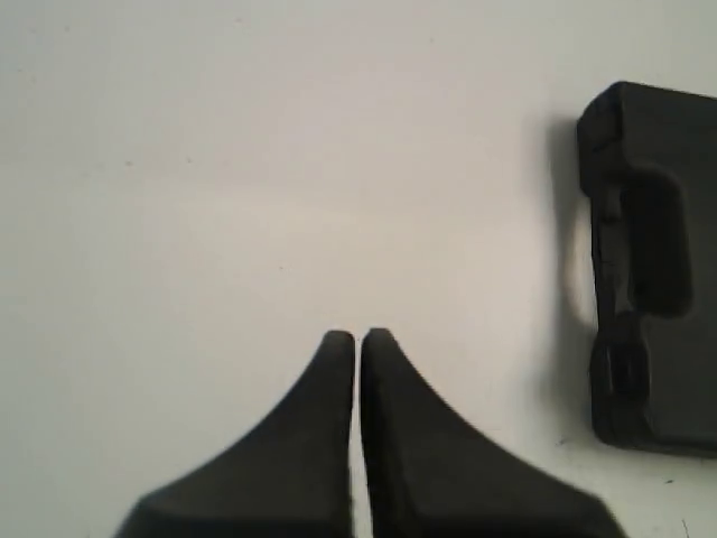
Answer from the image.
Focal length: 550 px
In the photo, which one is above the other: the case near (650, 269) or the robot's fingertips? the case near (650, 269)
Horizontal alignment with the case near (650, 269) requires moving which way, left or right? right
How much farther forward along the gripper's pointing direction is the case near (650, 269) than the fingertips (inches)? 10.1 in
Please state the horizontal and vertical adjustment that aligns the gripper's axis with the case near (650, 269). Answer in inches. 8.0 in right, then 3.2 in down
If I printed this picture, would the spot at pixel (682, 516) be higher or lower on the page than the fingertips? lower
